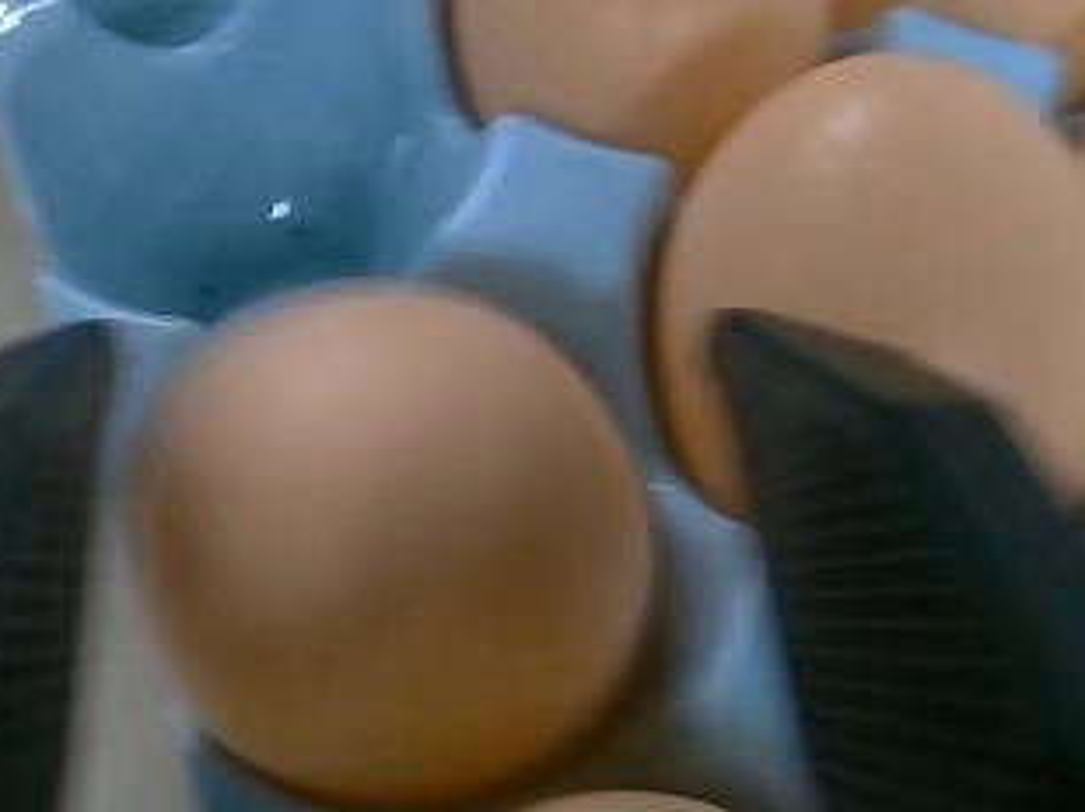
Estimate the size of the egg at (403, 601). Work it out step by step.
Actual size ≈ 3.8 cm
Endpoints: (352, 288), (437, 803)
Size in pixels = √((437 − 352)² + (803 − 288)²) = 522 px
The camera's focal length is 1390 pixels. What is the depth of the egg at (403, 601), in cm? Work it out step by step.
Distance from the camera = focal length × actual size ÷ size in pixels = 1390 × 3.8 ÷ 522 = 10.1 cm
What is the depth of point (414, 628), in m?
0.092
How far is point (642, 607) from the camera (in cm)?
10.5
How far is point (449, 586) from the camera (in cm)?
9.3
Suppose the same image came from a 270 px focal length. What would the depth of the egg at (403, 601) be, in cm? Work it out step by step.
Distance from the camera = focal length × actual size ÷ size in pixels = 270 × 3.8 ÷ 522 = 2.0 cm
